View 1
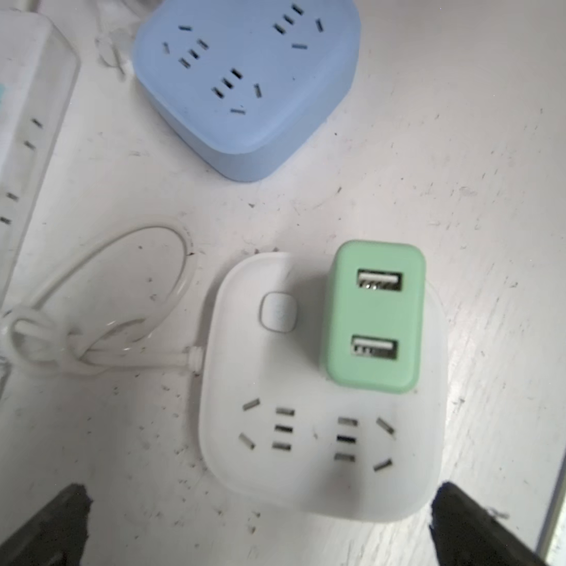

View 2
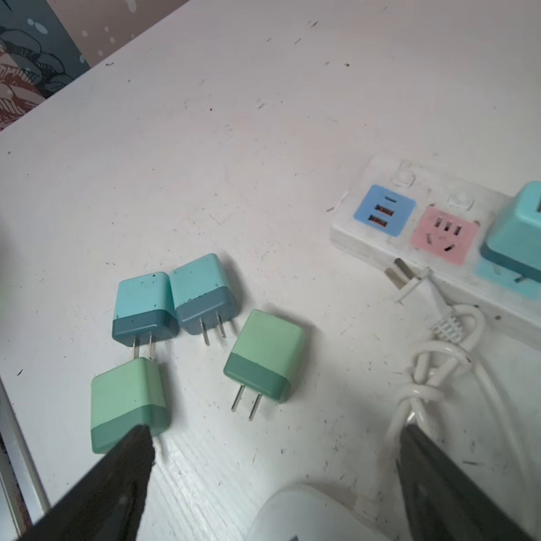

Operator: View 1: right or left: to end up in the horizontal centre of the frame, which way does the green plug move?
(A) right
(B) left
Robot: B
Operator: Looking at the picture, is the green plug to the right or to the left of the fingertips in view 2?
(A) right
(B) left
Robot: B
